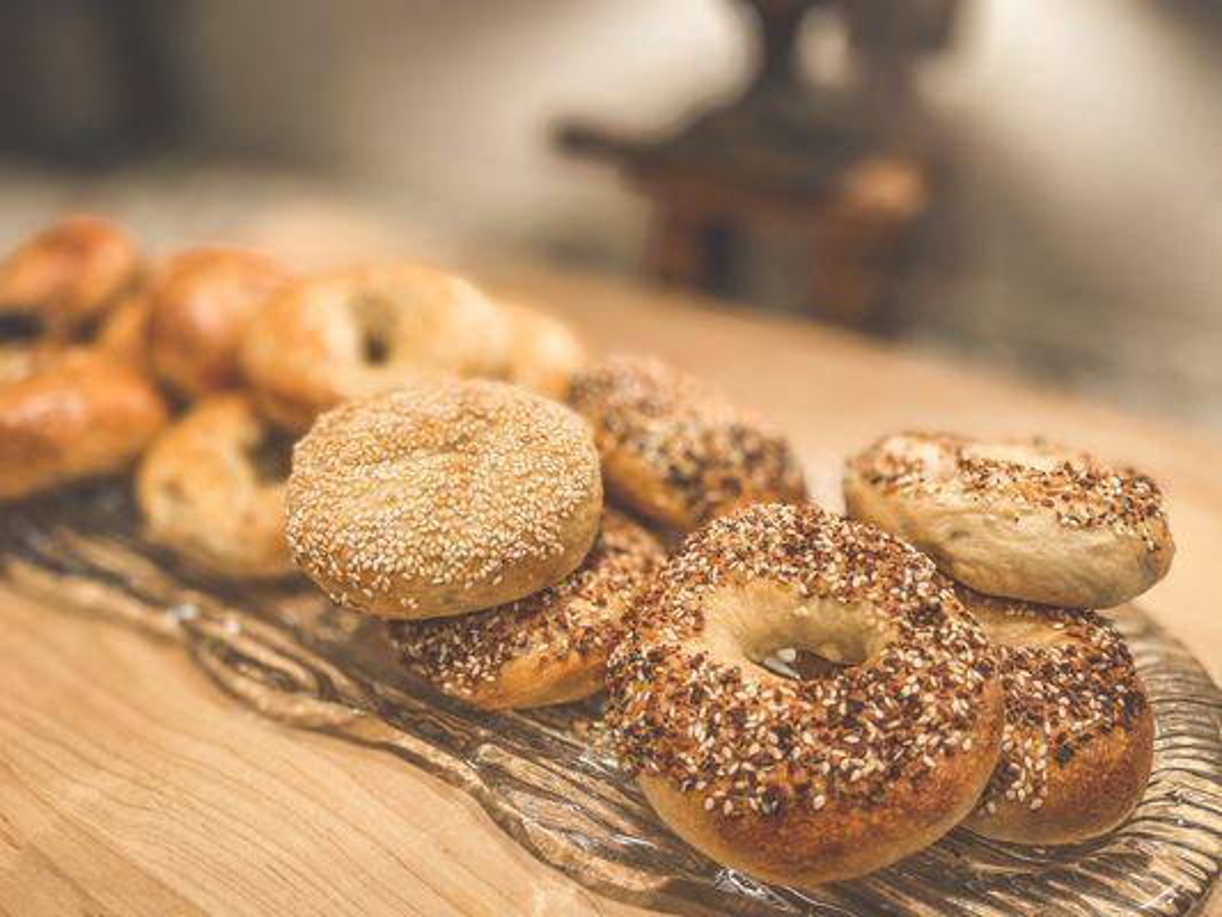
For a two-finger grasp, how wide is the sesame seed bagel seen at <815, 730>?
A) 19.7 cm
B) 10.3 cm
B)

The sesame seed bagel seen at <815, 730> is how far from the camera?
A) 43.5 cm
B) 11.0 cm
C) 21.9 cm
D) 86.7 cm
A)

